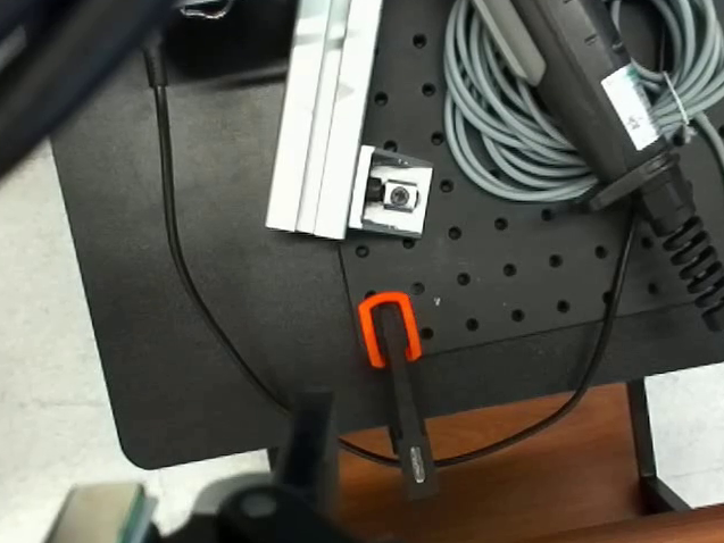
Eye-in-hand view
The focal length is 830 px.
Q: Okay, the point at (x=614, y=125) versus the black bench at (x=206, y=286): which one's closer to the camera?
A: point at (x=614, y=125)
